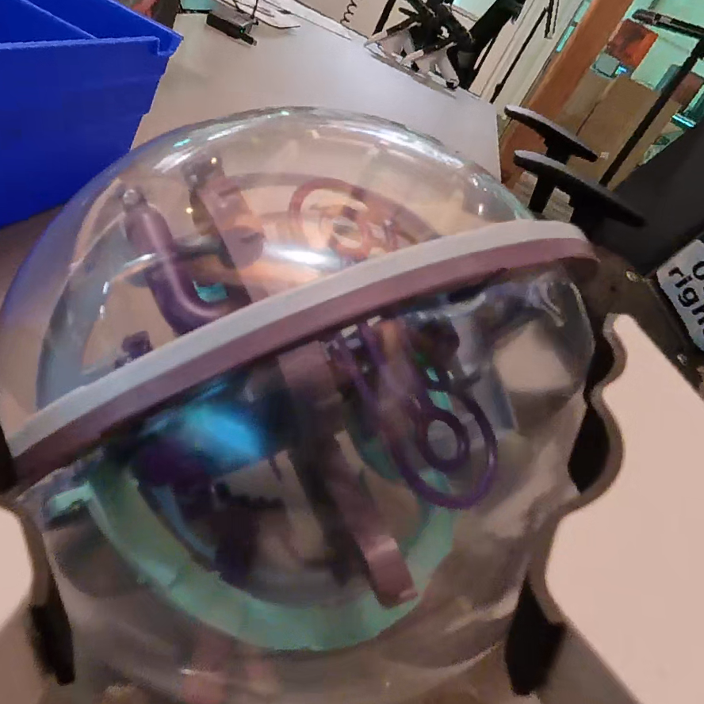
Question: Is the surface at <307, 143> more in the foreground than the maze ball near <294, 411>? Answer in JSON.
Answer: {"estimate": false}

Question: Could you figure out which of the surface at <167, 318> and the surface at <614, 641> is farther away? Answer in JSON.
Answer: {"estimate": "surface at <167, 318>"}

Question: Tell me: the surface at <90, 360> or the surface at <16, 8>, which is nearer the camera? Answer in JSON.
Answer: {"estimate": "surface at <90, 360>"}

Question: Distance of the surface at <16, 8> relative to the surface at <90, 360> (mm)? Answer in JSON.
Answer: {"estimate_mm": 381}

